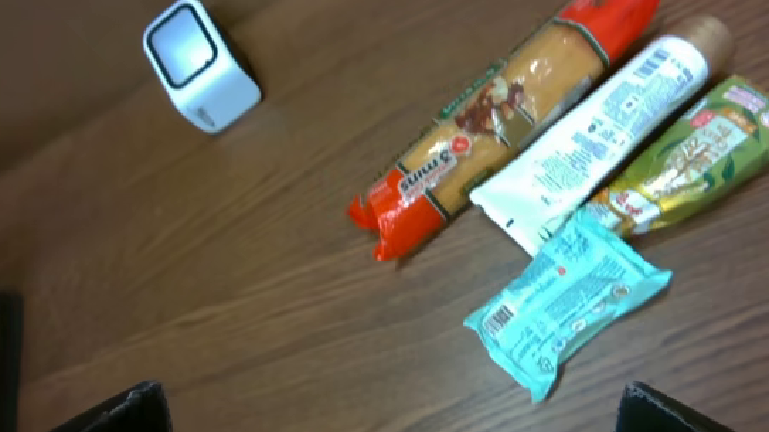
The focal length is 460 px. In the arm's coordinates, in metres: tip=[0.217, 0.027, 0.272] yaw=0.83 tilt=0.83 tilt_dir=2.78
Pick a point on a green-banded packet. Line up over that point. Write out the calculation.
Green-banded packet: pixel (730, 136)
Where the gripper would land: (532, 401)
Offset right in the image: about 0.145 m
Offset up in the image: about 0.166 m
Image right, in the arm's axes = (cos(yaw), sin(yaw)) = (cos(0.83), sin(0.83)) = (0.675, 0.738)
Image up, in the arm's axes = (-sin(yaw), cos(yaw)) = (-0.738, 0.675)
Move = offset right * image right + offset up * image up = 0.145 * (0.675, 0.738) + 0.166 * (-0.738, 0.675) = (-0.025, 0.219) m
Target = tip + move = (0.217, 0.027) + (-0.025, 0.219) = (0.192, 0.246) m
Distance to move = sqrt((-0.025)^2 + 0.219^2) = 0.220 m
Lined up already (within 0.02 m)? 0.220 >= 0.02, so no
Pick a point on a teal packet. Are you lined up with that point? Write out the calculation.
Teal packet: pixel (588, 281)
Where the gripper would land: (532, 401)
Offset right in the image: about 0.047 m
Offset up in the image: about 0.080 m
Image right, in the arm's axes = (cos(yaw), sin(yaw)) = (cos(0.83), sin(0.83)) = (0.675, 0.738)
Image up, in the arm's axes = (-sin(yaw), cos(yaw)) = (-0.738, 0.675)
Move = offset right * image right + offset up * image up = 0.047 * (0.675, 0.738) + 0.080 * (-0.738, 0.675) = (-0.027, 0.089) m
Target = tip + move = (0.217, 0.027) + (-0.027, 0.089) = (0.190, 0.116) m
Distance to move = sqrt((-0.027)^2 + 0.089^2) = 0.093 m
Lined up (within 0.02 m)? 0.093 >= 0.02, so no
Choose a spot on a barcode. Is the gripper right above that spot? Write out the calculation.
Barcode: pixel (660, 54)
Where the gripper would land: (532, 401)
Offset right in the image: about 0.118 m
Offset up in the image: about 0.242 m
Image right, in the arm's axes = (cos(yaw), sin(yaw)) = (cos(0.83), sin(0.83)) = (0.675, 0.738)
Image up, in the arm's axes = (-sin(yaw), cos(yaw)) = (-0.738, 0.675)
Move = offset right * image right + offset up * image up = 0.118 * (0.675, 0.738) + 0.242 * (-0.738, 0.675) = (-0.099, 0.250) m
Target = tip + move = (0.217, 0.027) + (-0.099, 0.250) = (0.118, 0.277) m
Distance to move = sqrt((-0.099)^2 + 0.250^2) = 0.269 m
Lined up (within 0.02 m)? 0.269 >= 0.02, so no
